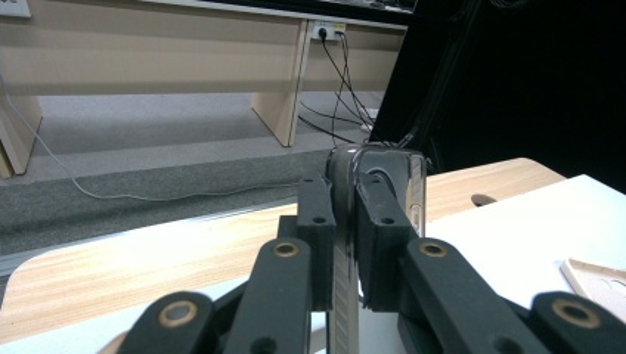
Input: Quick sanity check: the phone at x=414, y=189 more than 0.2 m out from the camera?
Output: no
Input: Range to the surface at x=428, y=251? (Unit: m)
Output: 0.074 m
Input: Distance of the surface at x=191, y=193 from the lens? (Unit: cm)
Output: 138.4 cm
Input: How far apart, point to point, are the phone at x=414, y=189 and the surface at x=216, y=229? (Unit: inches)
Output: 10.2 in
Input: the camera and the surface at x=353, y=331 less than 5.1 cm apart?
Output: no
